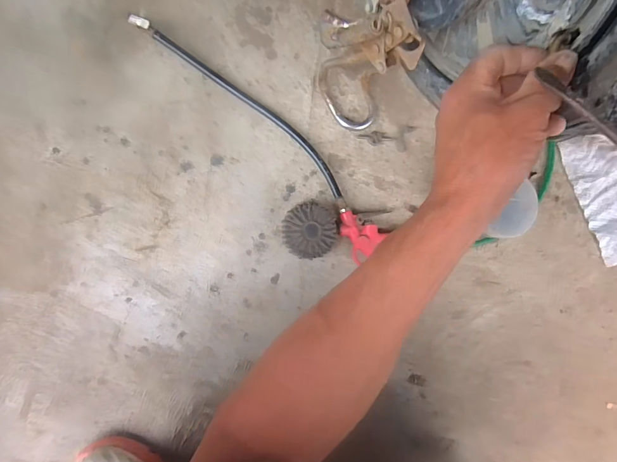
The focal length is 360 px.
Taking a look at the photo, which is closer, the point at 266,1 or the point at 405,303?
the point at 405,303

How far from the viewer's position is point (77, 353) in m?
0.471

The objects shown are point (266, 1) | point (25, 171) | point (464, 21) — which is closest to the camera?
point (464, 21)

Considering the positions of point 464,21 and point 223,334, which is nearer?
point 464,21

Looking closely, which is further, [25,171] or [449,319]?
[449,319]

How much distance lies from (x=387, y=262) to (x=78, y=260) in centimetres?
39.5

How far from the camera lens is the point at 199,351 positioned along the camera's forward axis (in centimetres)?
47.9

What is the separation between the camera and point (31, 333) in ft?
1.516

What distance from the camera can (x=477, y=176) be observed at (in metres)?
0.240

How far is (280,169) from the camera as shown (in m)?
0.482

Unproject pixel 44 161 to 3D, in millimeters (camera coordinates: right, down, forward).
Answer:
(-324, -86, 442)

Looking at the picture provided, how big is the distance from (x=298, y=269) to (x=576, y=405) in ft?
1.530

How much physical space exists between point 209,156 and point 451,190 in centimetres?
32.3

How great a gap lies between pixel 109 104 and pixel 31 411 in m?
0.414

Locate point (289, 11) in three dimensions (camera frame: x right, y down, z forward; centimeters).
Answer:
(-2.6, -29.8, 49.1)

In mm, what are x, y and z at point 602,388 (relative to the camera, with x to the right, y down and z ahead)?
(445, 239, 546)

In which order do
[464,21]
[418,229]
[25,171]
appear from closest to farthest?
1. [418,229]
2. [464,21]
3. [25,171]

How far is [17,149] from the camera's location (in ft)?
1.434

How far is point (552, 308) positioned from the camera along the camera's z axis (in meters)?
0.534

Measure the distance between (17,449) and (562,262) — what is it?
31.55 inches

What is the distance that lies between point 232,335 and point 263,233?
143 mm

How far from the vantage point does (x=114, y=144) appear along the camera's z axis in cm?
45.7

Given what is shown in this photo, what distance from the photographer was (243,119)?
18.57 inches
